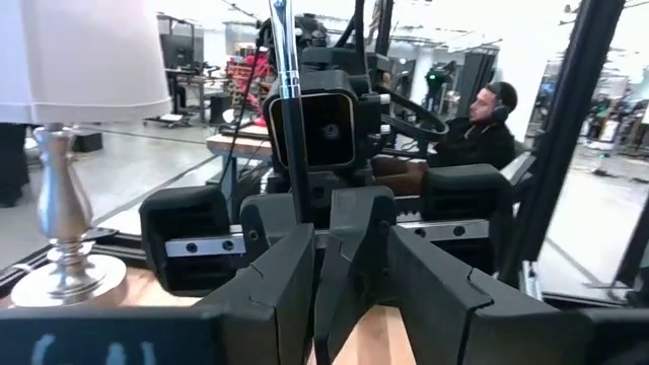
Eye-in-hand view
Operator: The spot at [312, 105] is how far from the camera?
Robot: It's about 16.9 cm away.
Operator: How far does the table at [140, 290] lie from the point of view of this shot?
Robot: About 49.3 cm.
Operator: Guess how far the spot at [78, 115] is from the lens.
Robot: About 29.7 cm.
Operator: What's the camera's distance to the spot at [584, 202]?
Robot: It's roughly 367.0 cm from the lens.
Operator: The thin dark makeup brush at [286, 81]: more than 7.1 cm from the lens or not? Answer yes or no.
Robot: Yes
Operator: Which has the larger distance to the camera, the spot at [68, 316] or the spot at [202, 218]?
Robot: That would be the spot at [202, 218].
